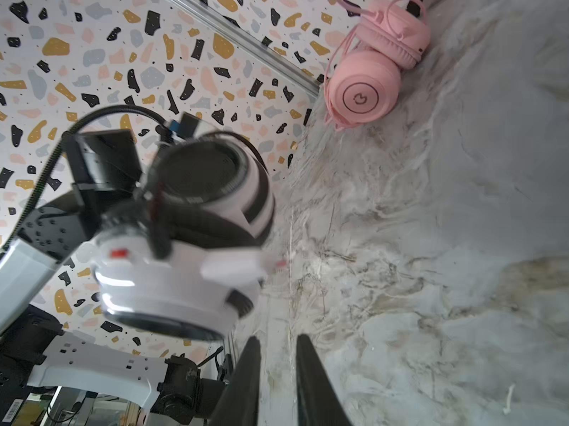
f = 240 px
Input: Which of the surface at (300,135) and the surface at (554,264) is at the greater distance from the camera?
Output: The surface at (300,135)
Input: Estimate how far from the lens the surface at (382,30) is. (Unit: cm)
Output: 30.4cm
Input: How far off is the surface at (55,286) from whoever took this picture, in cm?
Output: 66.2cm
